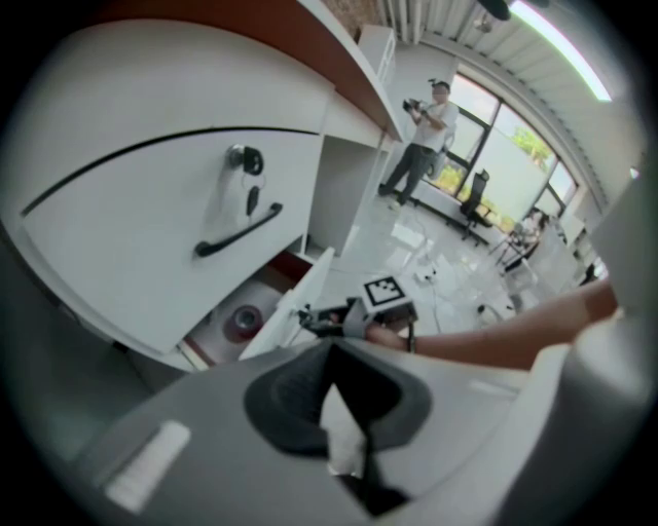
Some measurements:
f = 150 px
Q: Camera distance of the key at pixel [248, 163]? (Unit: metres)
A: 0.094
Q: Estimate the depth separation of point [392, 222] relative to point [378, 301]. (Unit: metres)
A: 1.377
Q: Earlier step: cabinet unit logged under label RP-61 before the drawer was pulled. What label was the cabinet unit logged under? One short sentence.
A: The cabinet unit was logged under label RP-61.
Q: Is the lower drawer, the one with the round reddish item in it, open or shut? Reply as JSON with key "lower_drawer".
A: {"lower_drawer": "open"}
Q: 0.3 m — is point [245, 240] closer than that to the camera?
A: yes
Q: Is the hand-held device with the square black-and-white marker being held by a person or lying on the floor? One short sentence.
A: It's being held in a person's hand.
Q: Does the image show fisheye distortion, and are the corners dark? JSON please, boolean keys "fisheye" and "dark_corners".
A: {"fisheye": true, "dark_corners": true}
